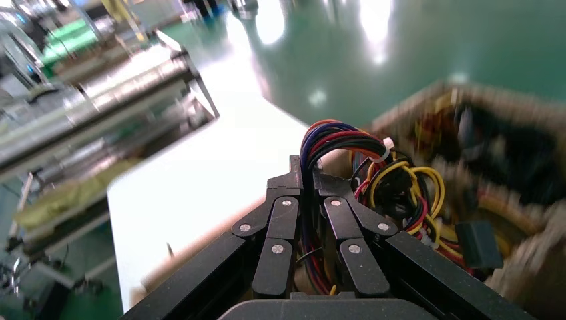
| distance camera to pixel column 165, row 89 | 4.0 feet |
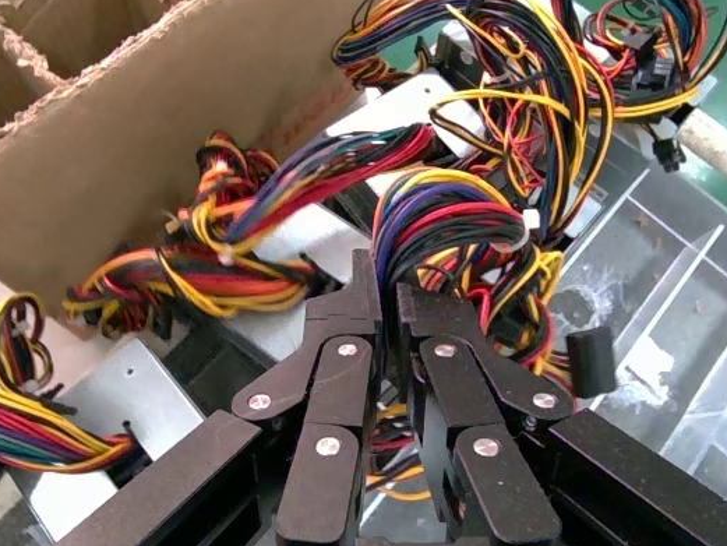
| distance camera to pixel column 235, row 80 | 1.3 feet |
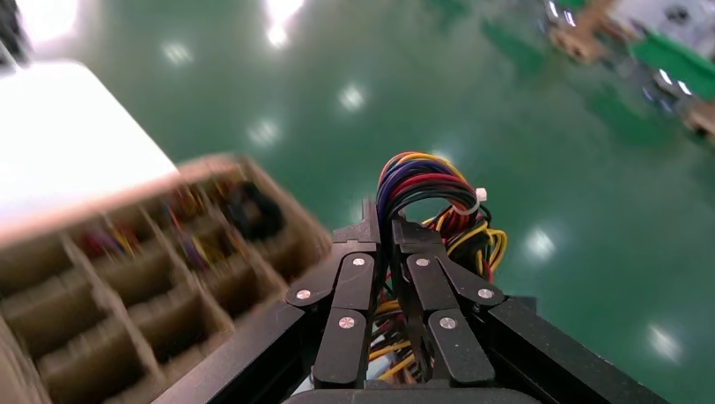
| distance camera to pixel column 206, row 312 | 1.7 feet |
